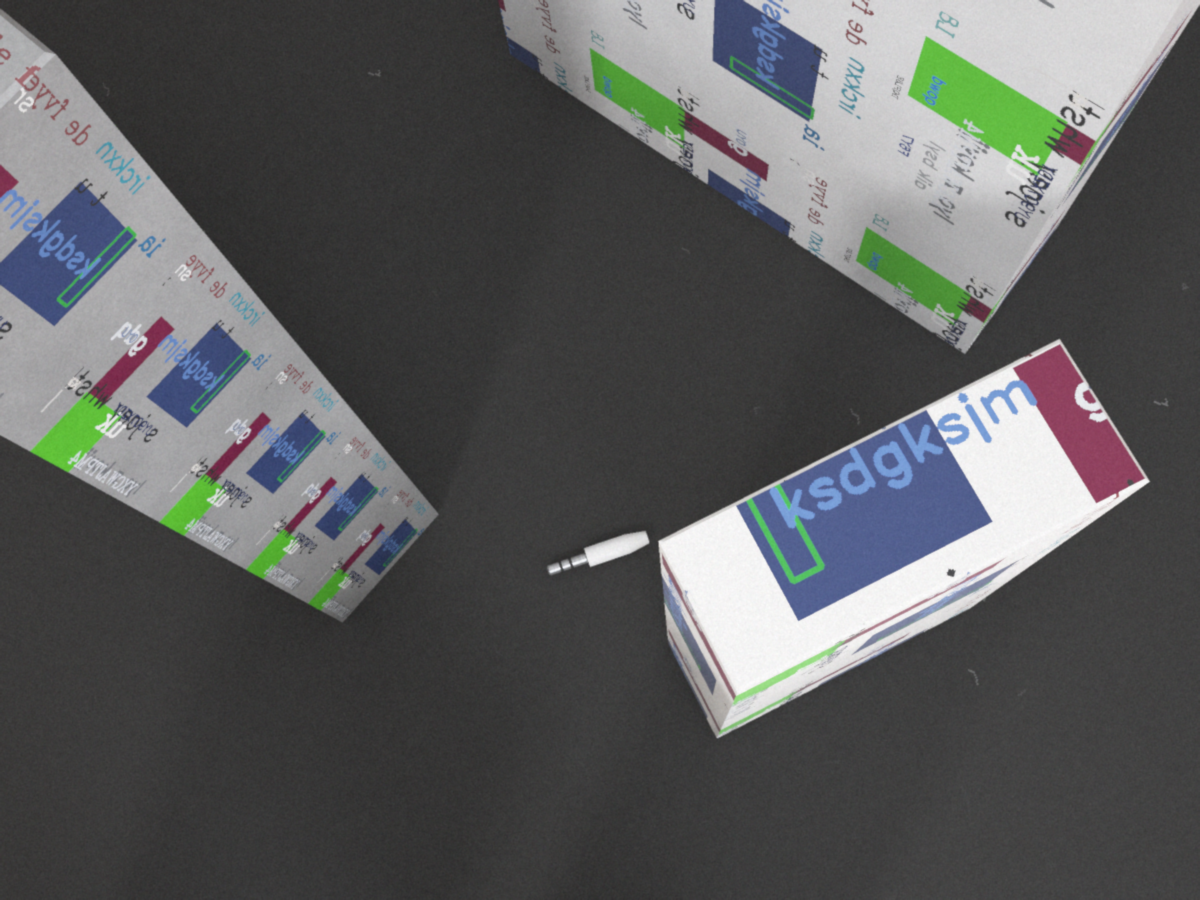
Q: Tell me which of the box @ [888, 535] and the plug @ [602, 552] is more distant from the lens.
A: The plug
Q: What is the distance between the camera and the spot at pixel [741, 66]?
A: 40.5 cm
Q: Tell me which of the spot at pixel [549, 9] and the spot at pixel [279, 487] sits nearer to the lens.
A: The spot at pixel [279, 487]
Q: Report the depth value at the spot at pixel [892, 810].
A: 43.8 cm
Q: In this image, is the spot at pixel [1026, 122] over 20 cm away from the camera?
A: Yes
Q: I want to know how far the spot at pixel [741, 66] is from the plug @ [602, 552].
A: 16.3 cm
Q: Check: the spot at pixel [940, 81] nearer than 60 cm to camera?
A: Yes
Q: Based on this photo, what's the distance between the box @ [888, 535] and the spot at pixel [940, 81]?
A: 13.2 cm
